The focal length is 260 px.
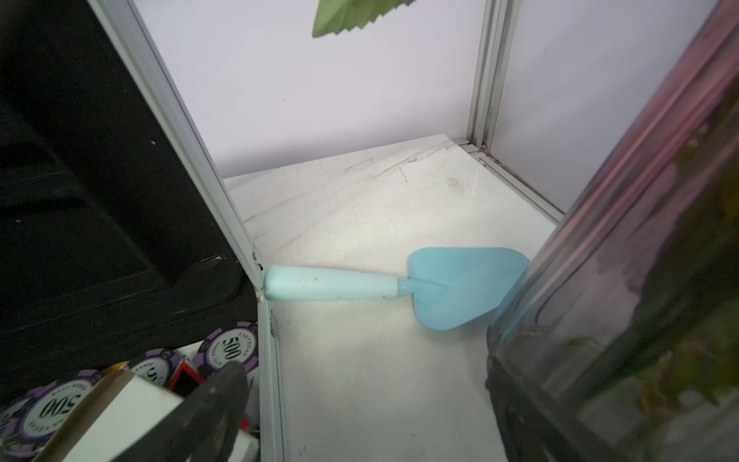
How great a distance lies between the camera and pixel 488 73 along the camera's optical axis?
384mm

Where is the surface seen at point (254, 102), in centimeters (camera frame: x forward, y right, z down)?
(36.3, -15.4, -16.3)

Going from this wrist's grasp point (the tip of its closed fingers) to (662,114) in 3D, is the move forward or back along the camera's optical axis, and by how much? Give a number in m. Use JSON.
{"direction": "back", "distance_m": 0.023}

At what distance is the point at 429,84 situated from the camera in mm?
410

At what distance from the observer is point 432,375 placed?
167mm

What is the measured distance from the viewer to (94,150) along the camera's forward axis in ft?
0.408

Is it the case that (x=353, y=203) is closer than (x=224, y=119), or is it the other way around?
(x=353, y=203)

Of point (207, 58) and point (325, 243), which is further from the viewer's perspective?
point (207, 58)

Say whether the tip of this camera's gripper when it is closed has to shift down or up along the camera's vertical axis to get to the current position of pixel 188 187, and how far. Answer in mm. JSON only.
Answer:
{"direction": "up", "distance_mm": 72}

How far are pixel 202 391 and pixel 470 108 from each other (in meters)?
0.497

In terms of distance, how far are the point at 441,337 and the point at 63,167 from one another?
22.7 centimetres

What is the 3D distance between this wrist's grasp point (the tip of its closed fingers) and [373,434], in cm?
7.9

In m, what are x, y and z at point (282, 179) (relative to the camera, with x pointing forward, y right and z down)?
(0.373, -0.118, -0.065)

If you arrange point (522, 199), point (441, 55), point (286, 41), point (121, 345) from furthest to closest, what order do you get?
point (441, 55), point (286, 41), point (522, 199), point (121, 345)

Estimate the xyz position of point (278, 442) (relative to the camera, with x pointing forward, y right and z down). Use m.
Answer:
(0.144, -0.048, 0.111)

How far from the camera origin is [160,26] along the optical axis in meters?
0.296

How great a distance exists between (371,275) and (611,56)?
0.922 feet

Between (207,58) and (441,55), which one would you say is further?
(441,55)

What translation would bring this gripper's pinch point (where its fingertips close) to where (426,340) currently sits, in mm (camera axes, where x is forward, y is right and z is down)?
(89, 43, 24)

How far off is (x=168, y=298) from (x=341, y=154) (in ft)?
1.054

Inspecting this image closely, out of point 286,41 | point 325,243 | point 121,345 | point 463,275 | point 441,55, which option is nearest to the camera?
point 121,345

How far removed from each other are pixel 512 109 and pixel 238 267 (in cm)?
38.4

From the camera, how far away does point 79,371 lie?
0.160 meters

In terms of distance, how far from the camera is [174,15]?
294 millimetres

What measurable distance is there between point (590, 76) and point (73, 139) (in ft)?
1.275

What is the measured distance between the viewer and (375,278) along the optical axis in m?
0.210

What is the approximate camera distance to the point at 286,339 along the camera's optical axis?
7.66 inches
